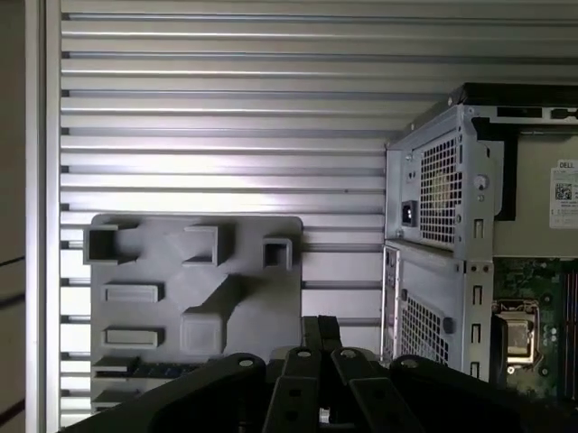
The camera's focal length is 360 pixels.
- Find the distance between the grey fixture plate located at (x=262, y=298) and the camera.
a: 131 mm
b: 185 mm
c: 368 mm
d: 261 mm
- c
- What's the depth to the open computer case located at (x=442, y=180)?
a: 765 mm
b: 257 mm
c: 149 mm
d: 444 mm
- b
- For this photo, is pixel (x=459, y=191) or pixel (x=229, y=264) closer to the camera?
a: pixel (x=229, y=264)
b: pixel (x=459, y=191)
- b
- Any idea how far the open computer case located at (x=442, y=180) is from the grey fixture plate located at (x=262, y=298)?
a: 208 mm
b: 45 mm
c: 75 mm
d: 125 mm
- a
